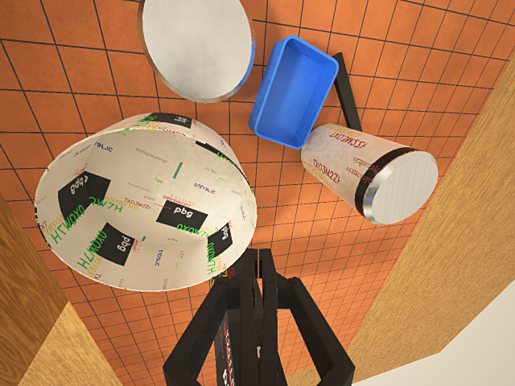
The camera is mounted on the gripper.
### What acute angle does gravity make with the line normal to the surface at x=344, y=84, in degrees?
0°

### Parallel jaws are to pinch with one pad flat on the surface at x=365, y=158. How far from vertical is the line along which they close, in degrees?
90°

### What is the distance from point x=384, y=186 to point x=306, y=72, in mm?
141 mm

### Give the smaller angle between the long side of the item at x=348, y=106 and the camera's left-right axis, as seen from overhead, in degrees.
59°

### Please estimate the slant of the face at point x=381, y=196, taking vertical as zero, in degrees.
90°

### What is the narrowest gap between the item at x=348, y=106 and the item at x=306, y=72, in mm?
7 mm

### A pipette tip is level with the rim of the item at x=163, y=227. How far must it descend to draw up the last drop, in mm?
67 mm

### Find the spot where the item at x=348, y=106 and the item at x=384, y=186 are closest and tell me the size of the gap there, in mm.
7 mm

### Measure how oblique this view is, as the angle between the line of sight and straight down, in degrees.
32°

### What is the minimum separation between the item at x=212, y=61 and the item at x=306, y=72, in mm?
19 mm

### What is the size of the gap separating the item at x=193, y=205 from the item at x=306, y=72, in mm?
30 mm

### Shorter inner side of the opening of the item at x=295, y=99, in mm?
56 mm

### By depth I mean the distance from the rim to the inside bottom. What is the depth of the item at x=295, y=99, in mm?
26 mm

